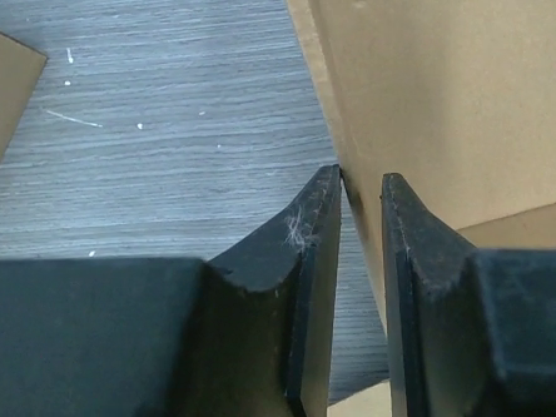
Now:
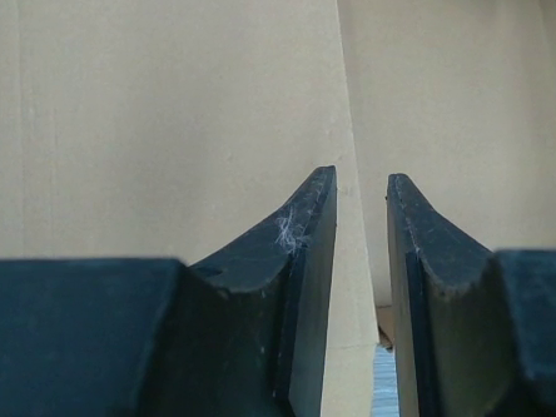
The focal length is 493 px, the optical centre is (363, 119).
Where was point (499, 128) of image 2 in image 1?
hidden
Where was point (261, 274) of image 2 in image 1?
on the gripper
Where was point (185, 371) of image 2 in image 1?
on the gripper
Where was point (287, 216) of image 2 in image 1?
on the gripper
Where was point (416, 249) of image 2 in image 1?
on the gripper
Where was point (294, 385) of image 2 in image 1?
on the gripper
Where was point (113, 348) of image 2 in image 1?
on the gripper
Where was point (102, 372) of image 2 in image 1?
on the gripper
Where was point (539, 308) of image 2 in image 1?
on the gripper
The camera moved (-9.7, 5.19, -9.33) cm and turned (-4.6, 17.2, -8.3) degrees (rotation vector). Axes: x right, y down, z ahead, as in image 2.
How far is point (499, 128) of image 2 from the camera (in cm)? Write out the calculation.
Match in image 1: hidden, so can't triangulate
Estimated depth ≈ 34.9 cm
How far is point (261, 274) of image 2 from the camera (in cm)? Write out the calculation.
Match in image 1: it moves with the camera, so can't triangulate
Estimated depth ≈ 7.2 cm
